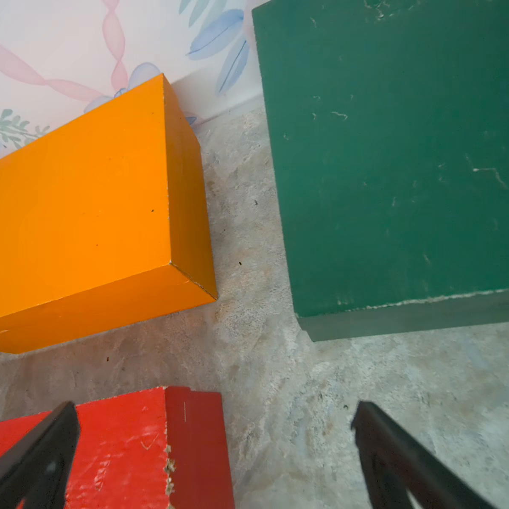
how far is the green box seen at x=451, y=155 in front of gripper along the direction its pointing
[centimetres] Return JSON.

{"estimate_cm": 14.2}

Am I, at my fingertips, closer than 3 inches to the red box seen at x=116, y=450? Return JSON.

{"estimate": false}

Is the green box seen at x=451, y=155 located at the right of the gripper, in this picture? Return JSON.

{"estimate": true}

